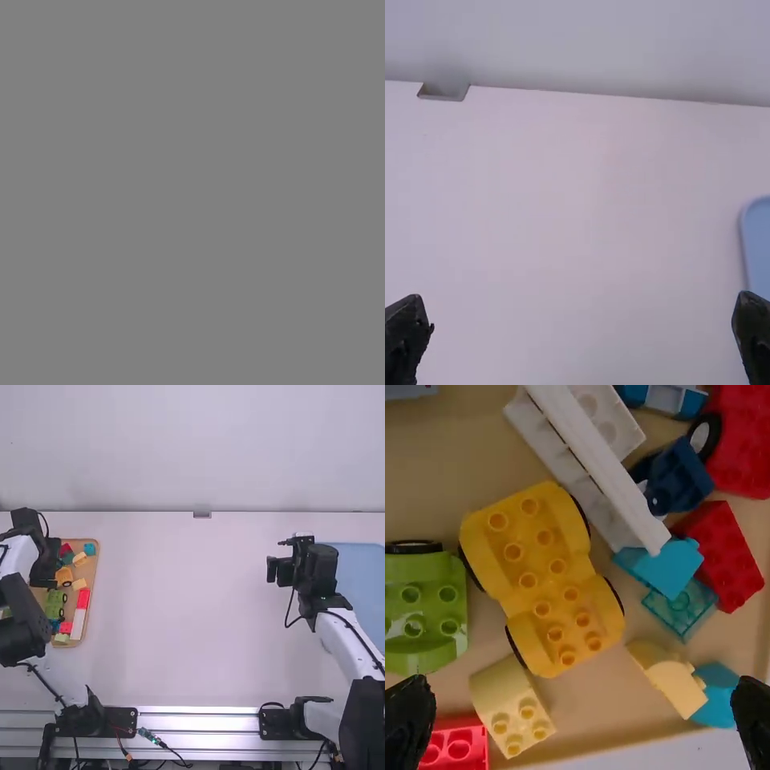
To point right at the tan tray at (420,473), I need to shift 3.1 in to the left and 2.1 in up.
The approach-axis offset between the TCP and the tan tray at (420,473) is 3.6 in.
